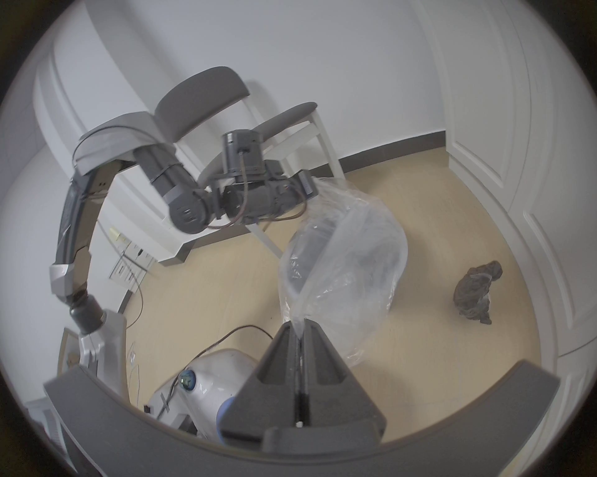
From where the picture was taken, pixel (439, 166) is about 56.4 centimeters away.
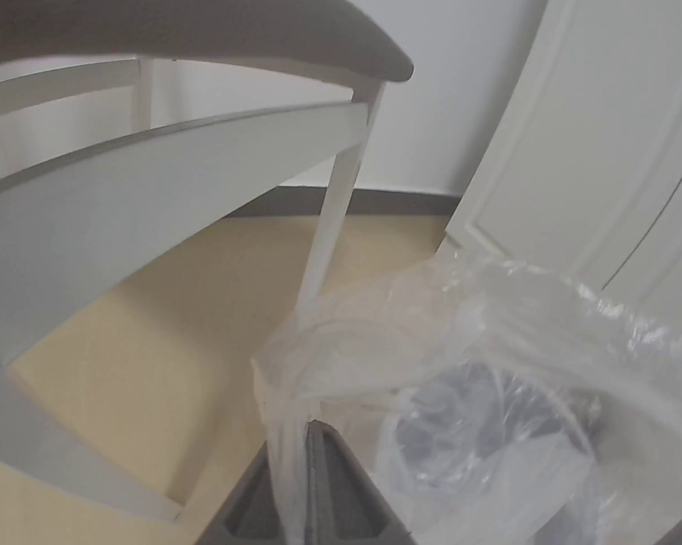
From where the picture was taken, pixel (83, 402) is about 29.7 centimeters away.
